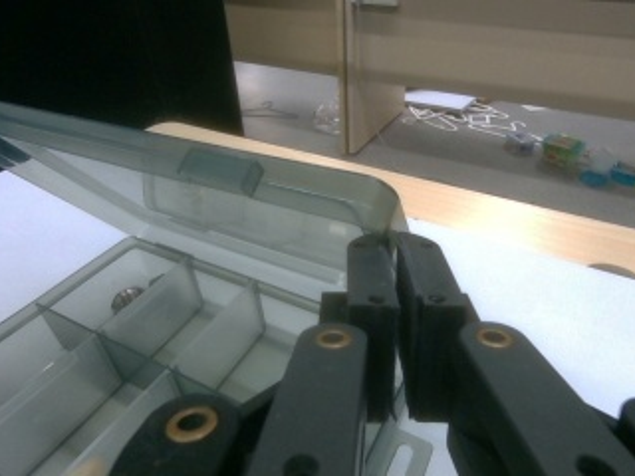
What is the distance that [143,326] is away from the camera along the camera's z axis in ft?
0.775

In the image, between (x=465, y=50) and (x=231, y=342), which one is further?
(x=465, y=50)

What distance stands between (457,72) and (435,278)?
5.122 feet

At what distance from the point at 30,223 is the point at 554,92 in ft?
4.836

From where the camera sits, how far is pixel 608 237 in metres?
0.342

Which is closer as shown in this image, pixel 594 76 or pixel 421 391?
pixel 421 391

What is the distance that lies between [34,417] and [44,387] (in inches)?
0.52

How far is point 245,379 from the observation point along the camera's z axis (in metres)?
0.234

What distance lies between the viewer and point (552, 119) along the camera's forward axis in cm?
203.9

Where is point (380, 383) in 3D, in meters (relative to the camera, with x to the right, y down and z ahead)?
(0.011, 0.026, 0.078)

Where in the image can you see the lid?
[177, 189]

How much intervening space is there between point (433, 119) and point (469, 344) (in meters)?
2.201

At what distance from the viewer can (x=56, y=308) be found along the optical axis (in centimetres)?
23.9

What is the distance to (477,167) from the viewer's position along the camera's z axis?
1.715 metres

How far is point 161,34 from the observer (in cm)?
120.6

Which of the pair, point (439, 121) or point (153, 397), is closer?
point (153, 397)

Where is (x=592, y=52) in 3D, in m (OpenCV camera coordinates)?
(0.821, -0.555, 1.221)

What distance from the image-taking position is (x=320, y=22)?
62.06 inches
